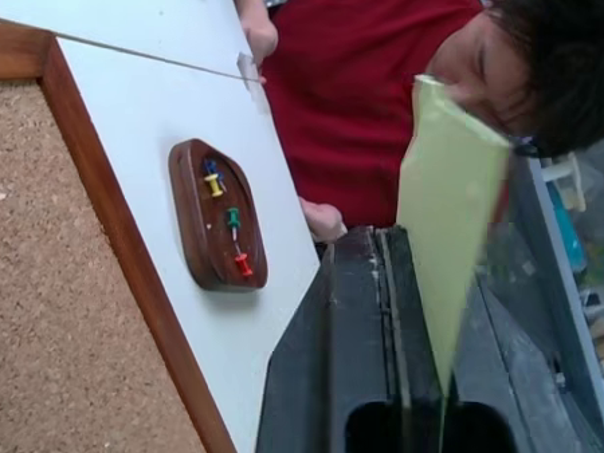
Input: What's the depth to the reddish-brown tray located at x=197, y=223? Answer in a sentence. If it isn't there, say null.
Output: I'd estimate 27.8 cm.
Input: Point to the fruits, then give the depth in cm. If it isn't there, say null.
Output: null
